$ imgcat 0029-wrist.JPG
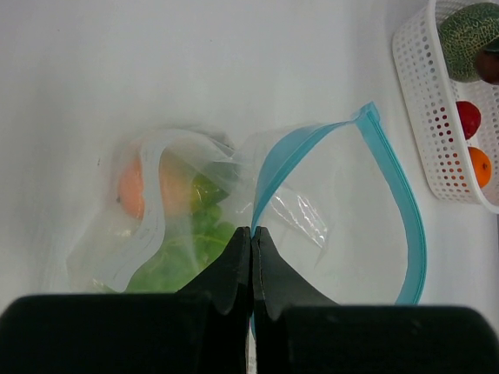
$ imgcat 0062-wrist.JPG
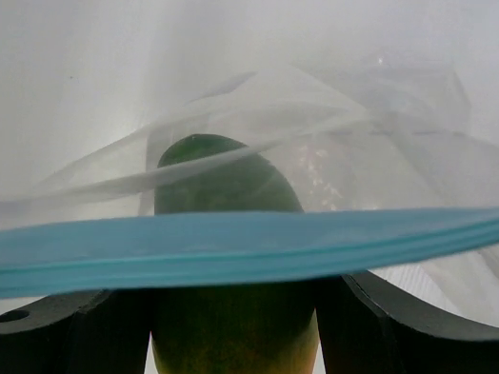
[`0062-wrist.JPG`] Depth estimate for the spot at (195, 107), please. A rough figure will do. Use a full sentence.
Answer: Seen from the camera, the spot at (195, 107) lies at a depth of 33 cm.
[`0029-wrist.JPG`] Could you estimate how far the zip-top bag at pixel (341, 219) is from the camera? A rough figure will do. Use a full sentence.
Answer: Looking through the camera, the zip-top bag at pixel (341, 219) is about 45 cm away.
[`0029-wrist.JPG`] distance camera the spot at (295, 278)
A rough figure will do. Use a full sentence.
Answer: Along the camera's viewing axis, the spot at (295, 278) is 9 cm out.
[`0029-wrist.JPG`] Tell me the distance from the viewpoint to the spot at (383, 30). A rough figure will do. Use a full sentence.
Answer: The camera sees the spot at (383, 30) at a depth of 55 cm.
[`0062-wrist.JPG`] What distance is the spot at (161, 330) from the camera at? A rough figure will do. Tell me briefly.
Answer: The depth of the spot at (161, 330) is 12 cm.
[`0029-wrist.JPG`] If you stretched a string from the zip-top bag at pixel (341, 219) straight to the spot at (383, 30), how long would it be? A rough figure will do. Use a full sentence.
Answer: The real-world distance between the zip-top bag at pixel (341, 219) and the spot at (383, 30) is approximately 33 cm.
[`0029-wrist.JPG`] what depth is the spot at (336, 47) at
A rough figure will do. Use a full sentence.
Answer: The distance from the camera to the spot at (336, 47) is 49 cm.
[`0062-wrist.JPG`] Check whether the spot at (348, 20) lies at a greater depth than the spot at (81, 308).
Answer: yes
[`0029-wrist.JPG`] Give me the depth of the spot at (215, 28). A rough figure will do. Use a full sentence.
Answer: The distance between the lens and the spot at (215, 28) is 39 cm.
